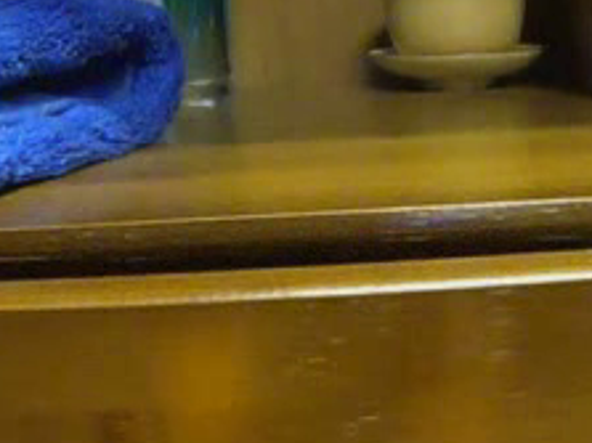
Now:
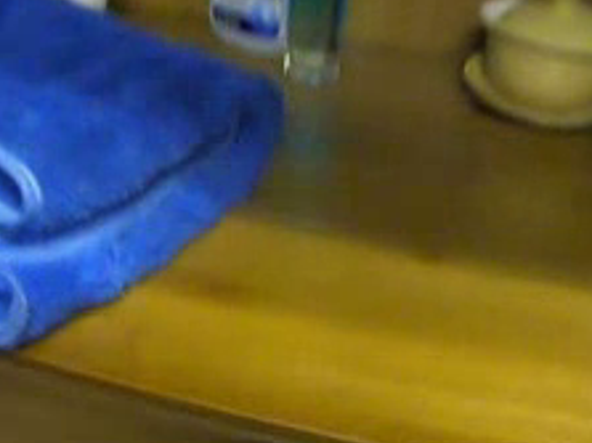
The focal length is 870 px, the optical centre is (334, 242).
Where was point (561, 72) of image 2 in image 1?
[472, 8]
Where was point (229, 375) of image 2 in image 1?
[178, 211]
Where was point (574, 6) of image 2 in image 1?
out of view
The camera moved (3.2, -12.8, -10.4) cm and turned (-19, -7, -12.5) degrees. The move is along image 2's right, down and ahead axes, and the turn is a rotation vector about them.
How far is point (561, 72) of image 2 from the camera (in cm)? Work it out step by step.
Match in image 1: (472, 8)
Lens distortion: too large to triangulate
Depth ≈ 43.8 cm
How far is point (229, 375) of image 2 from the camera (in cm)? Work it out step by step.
Match in image 1: (178, 211)
Lens distortion: too large to triangulate
Depth ≈ 28.8 cm
